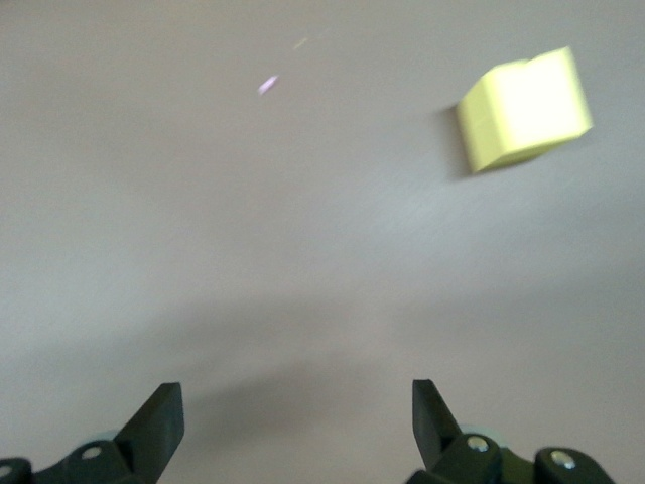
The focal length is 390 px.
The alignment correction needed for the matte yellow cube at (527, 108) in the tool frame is 6.4 inches to the right and 5.7 inches up.
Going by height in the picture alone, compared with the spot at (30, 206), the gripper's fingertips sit lower.
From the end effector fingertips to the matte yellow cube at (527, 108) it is 10.1 inches.
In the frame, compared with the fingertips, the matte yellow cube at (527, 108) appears higher.
